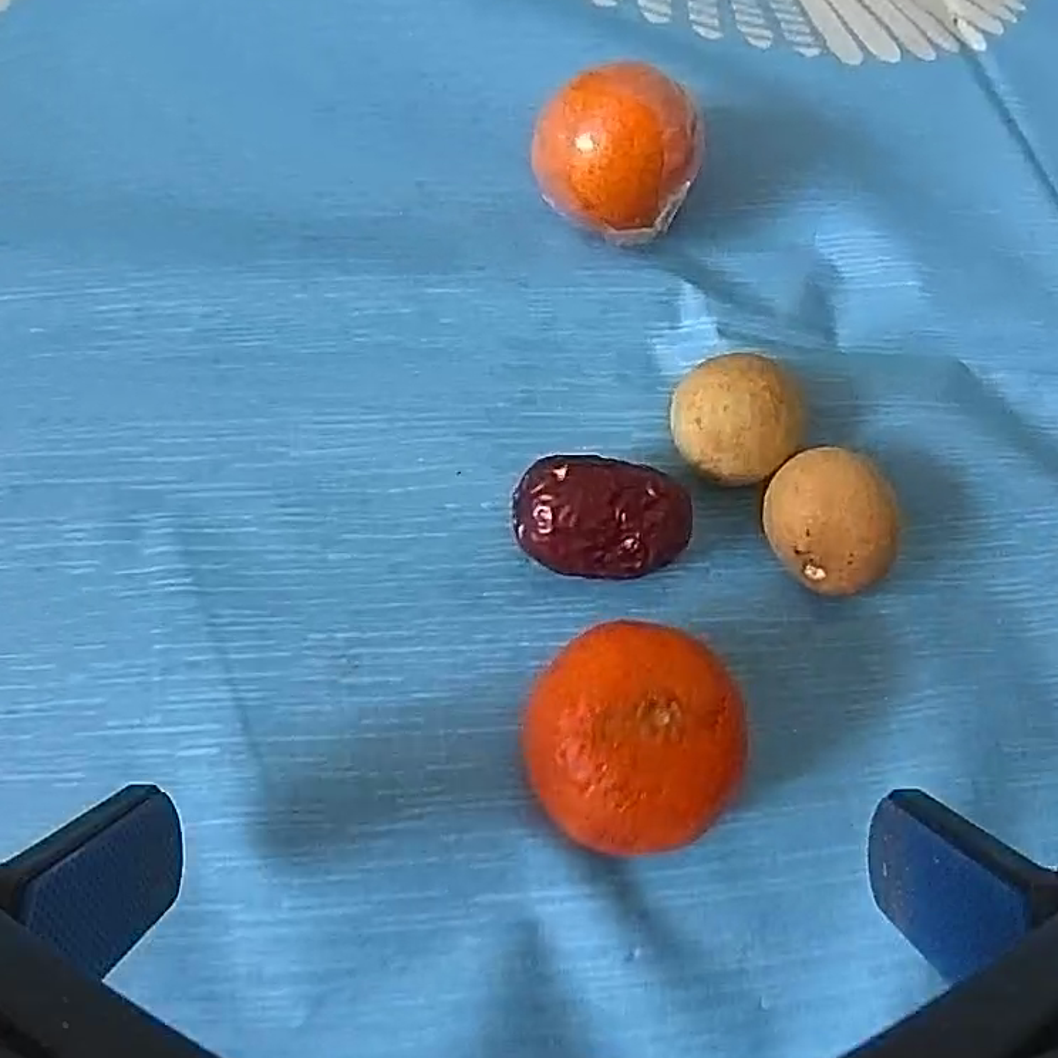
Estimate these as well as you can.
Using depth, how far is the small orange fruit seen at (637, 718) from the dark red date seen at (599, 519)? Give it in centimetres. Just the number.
4.1
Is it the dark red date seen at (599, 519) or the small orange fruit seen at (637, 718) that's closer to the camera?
small orange fruit
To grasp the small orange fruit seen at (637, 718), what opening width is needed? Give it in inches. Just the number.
1.4
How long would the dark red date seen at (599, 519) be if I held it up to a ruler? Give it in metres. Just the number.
0.033
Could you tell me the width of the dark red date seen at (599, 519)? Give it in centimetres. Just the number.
2.1
